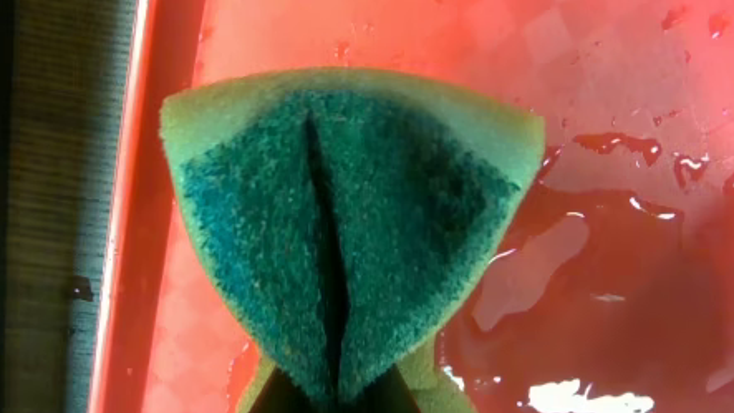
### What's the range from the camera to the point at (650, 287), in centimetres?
18.7 centimetres.

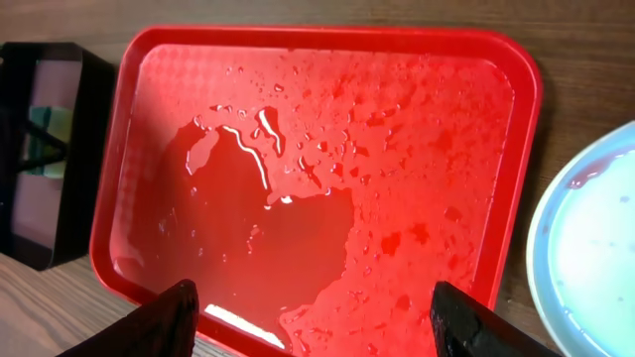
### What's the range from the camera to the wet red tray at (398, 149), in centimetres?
25.6 centimetres.

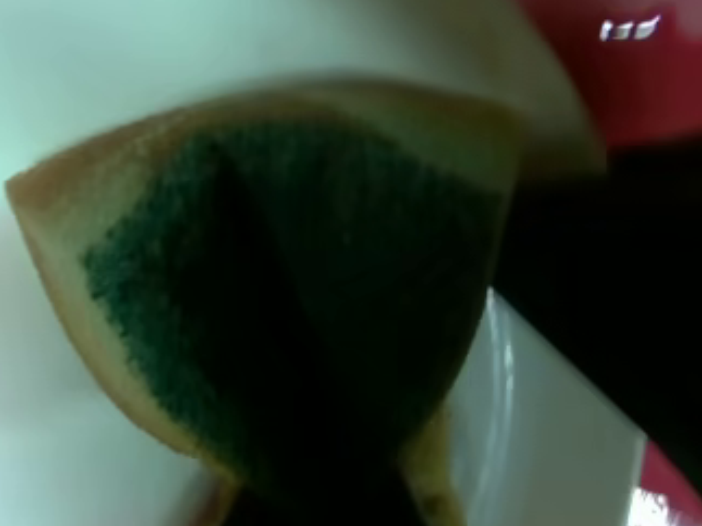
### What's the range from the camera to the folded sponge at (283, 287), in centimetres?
7.2 centimetres.

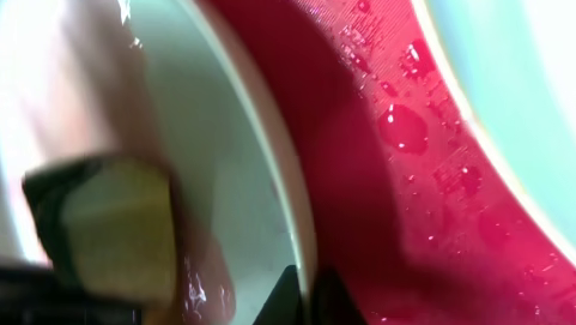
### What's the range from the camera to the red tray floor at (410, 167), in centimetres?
8.0 centimetres.

